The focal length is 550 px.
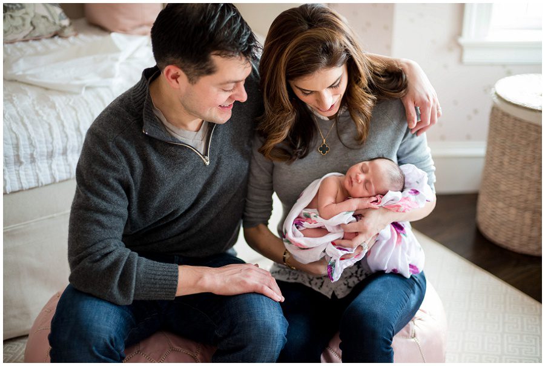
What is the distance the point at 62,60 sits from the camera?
2.30m

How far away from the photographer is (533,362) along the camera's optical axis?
192 centimetres

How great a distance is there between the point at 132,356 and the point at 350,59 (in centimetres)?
96

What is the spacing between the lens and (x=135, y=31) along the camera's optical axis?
8.64 feet

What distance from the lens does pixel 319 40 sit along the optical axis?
1.36m

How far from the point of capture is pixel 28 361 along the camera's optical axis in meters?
1.51

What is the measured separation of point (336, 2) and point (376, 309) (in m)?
1.73

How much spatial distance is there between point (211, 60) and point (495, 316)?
1547 mm

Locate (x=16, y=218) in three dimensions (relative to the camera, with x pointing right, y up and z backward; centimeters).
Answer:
(-88, -12, -191)

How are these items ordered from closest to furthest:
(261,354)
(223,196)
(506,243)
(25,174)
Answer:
(261,354)
(223,196)
(25,174)
(506,243)

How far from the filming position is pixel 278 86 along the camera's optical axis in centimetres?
144

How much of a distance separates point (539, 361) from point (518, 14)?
5.83ft

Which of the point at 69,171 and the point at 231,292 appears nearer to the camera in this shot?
the point at 231,292

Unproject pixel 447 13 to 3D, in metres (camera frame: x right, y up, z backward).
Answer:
(0.86, 0.83, -2.72)

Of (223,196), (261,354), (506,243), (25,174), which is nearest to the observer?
(261,354)

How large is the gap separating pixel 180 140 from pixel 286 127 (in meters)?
0.29

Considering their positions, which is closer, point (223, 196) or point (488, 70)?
point (223, 196)

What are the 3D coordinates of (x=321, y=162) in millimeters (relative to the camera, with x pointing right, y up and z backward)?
(140, 60, -1590)

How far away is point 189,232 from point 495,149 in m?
1.52

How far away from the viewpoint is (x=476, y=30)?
2.74 metres

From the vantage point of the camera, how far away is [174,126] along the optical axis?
1.48 m

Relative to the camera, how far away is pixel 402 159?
5.37 feet

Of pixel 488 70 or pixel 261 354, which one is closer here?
pixel 261 354
